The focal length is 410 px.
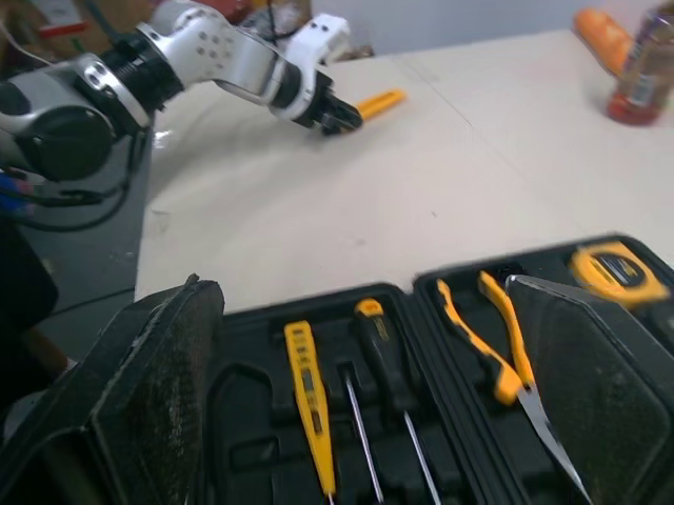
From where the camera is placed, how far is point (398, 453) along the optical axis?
0.228 meters

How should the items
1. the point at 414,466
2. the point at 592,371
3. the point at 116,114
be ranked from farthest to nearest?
the point at 116,114 → the point at 414,466 → the point at 592,371

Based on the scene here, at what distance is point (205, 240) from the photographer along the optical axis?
0.389 metres

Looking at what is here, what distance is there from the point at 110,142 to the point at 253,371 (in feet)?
0.750

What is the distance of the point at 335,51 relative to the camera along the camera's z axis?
1.482 ft

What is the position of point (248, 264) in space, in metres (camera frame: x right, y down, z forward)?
(-0.079, 0.011, 0.363)

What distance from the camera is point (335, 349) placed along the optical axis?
280mm

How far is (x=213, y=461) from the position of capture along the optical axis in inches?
9.18

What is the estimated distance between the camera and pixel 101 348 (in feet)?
0.208

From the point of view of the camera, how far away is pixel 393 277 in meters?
0.343

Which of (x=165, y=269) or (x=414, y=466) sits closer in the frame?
(x=414, y=466)

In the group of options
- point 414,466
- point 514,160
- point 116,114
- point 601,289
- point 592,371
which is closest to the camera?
point 592,371

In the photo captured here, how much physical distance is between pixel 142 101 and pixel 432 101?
1.223ft

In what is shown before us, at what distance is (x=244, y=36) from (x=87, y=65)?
0.139m

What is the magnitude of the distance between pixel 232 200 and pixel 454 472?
1.054 ft

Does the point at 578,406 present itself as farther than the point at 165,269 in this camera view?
No

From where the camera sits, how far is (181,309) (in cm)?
7.5

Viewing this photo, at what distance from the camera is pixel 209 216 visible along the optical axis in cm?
41.3

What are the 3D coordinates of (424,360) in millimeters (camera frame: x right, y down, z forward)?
(55, 69, 260)

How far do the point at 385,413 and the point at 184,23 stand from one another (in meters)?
0.353

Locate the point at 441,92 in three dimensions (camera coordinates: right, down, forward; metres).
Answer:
(0.148, -0.227, 0.588)

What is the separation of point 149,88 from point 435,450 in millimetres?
358

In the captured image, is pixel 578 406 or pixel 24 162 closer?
pixel 578 406
